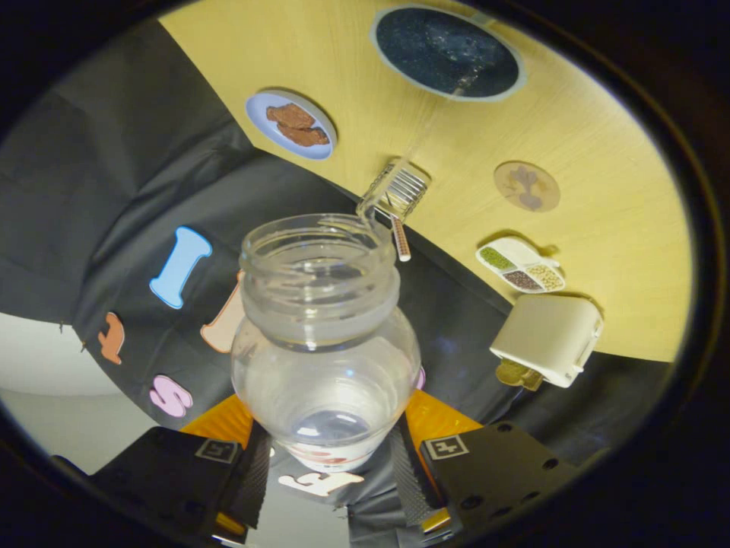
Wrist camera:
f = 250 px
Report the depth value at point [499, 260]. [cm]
40.8 cm.
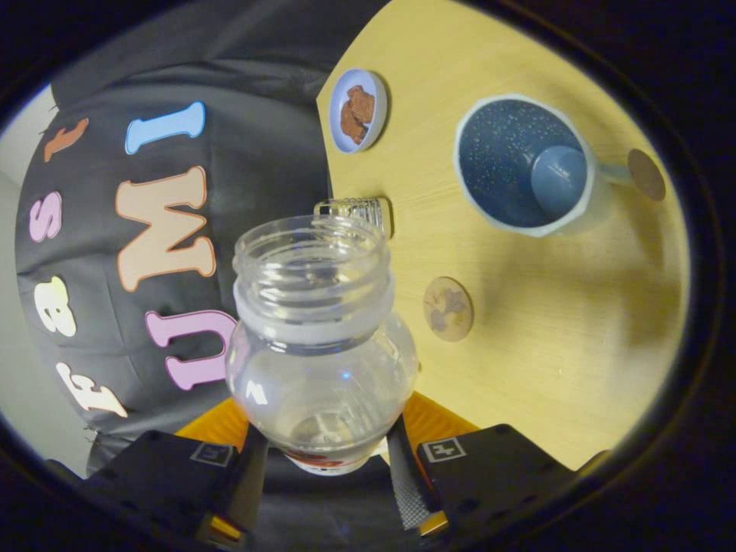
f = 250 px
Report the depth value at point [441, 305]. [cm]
30.5 cm.
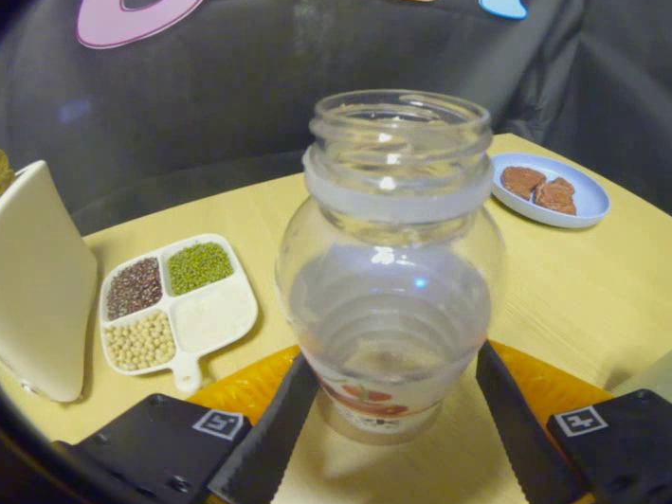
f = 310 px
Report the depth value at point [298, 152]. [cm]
51.8 cm.
